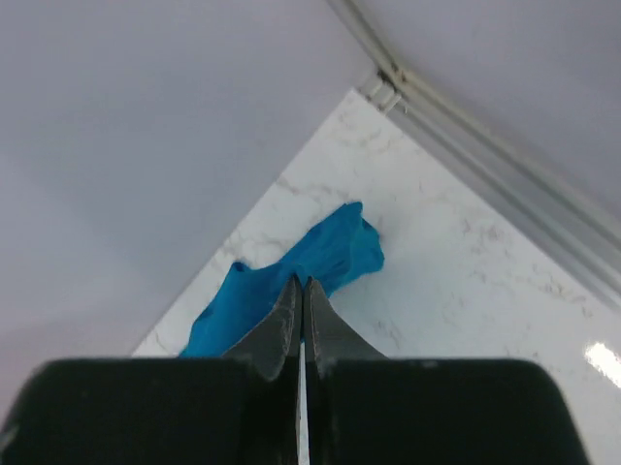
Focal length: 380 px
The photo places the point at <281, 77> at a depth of 526 millimeters.
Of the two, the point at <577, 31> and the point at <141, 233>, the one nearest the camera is the point at <577, 31>.
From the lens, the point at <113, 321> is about 708 millimeters away.
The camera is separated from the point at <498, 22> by 258 millimeters.
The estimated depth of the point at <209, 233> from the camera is 680 millimeters.
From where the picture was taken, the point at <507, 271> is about 449 millimeters away.
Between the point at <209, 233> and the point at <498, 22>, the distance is 543 millimeters.
